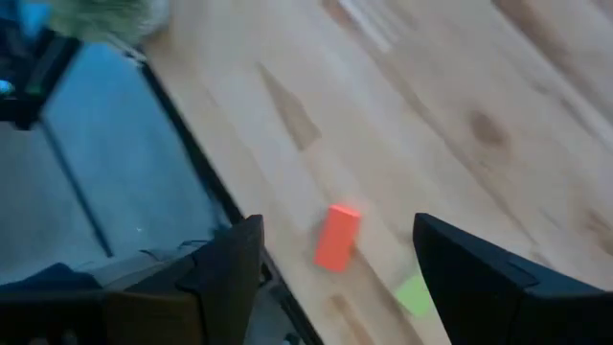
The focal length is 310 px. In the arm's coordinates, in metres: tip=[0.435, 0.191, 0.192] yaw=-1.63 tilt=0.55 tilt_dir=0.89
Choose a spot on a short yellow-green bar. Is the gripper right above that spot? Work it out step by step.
Short yellow-green bar: pixel (414, 293)
Spot straight below the gripper: (420, 185)
Gap right in the image: about -0.001 m
Gap up in the image: about -0.096 m
Image right, in the arm's axes = (cos(yaw), sin(yaw)) = (cos(-1.63), sin(-1.63)) = (-0.059, -0.998)
Image up, in the arm's axes = (-sin(yaw), cos(yaw)) = (0.998, -0.059)
Move = gap right * image right + gap up * image up = -0.001 * (-0.059, -0.998) + (-0.096) * (0.998, -0.059) = (-0.096, 0.007) m
Target = tip + move = (0.435, 0.191) + (-0.096, 0.007) = (0.339, 0.198) m
Length of the move = sqrt((-0.096)^2 + 0.007^2) = 0.096 m
Lined up (within 0.02 m)? 0.096 >= 0.02, so no
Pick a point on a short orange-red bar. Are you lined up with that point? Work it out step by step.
Short orange-red bar: pixel (336, 236)
Spot straight below the gripper: (420, 185)
Gap right in the image: about -0.077 m
Gap up in the image: about -0.054 m
Image right, in the arm's axes = (cos(yaw), sin(yaw)) = (cos(-1.63), sin(-1.63)) = (-0.059, -0.998)
Image up, in the arm's axes = (-sin(yaw), cos(yaw)) = (0.998, -0.059)
Move = gap right * image right + gap up * image up = -0.077 * (-0.059, -0.998) + (-0.054) * (0.998, -0.059) = (-0.049, 0.080) m
Target = tip + move = (0.435, 0.191) + (-0.049, 0.080) = (0.386, 0.271) m
Length of the move = sqrt((-0.049)^2 + 0.080^2) = 0.094 m
Lined up (within 0.02 m)? 0.094 >= 0.02, so no
